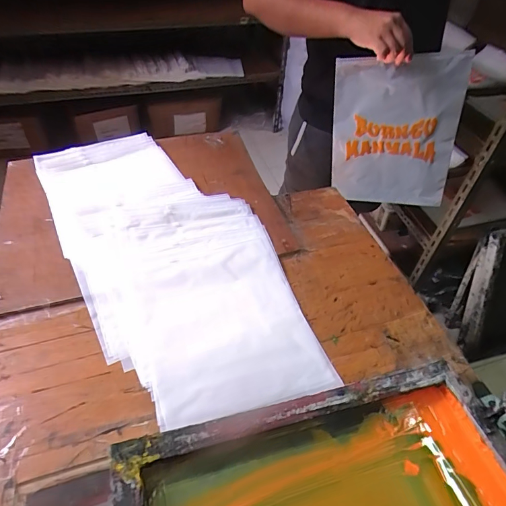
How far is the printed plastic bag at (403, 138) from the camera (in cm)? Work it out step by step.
Endpoints: (417, 54), (418, 206)
Actual size ~ 35.1 cm
Apparent size = sqrt((418 - 417)**2 + (206 - 54)**2) = 152 px
Focal length ~ 380 px
Depth = focal length * actual size / apparent size = 380 * 35.1 / 152 = 87.8 cm
